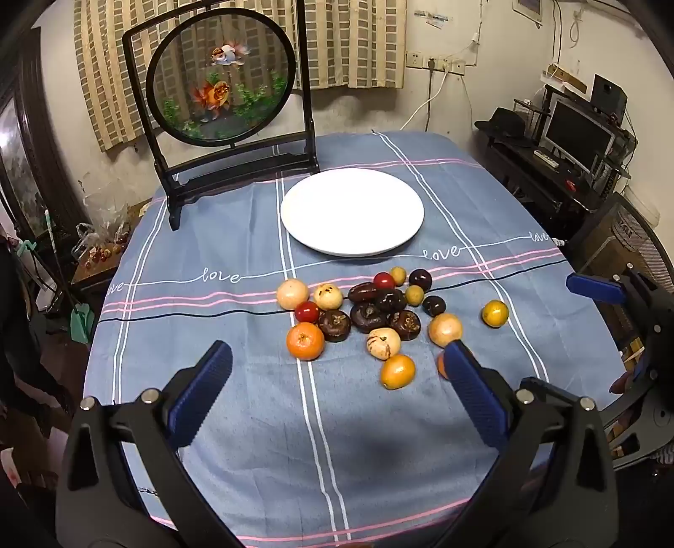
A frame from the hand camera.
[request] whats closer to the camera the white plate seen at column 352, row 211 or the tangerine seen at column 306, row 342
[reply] The tangerine.
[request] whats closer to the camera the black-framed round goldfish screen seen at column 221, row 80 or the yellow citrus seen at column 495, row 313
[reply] The yellow citrus.
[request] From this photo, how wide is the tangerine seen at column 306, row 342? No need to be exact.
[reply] Around 5 cm, I'd say.
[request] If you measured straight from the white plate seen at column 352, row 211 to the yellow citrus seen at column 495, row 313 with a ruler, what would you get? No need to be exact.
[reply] 31 cm
